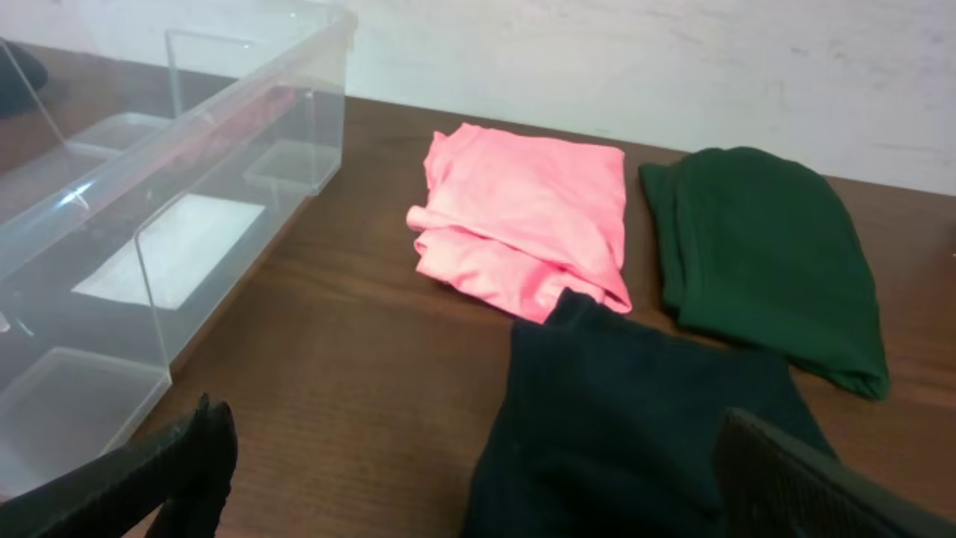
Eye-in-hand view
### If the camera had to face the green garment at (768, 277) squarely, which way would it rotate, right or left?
right

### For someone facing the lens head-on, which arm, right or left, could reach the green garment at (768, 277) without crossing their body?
left

